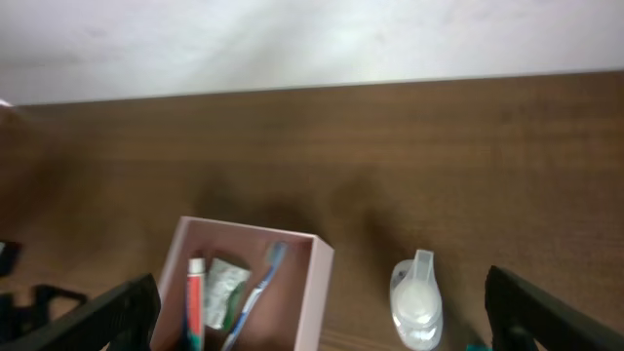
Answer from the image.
In this wrist-cam shot, is the blue toothbrush near (278,249) on the left or the right side of the fingers? Reply in plain English.
Left, I think.

How far from the camera would you say the blue toothbrush near (278,249) is? (Unit: centimetres) Reply in plain English.
It's roughly 45.8 cm from the lens.

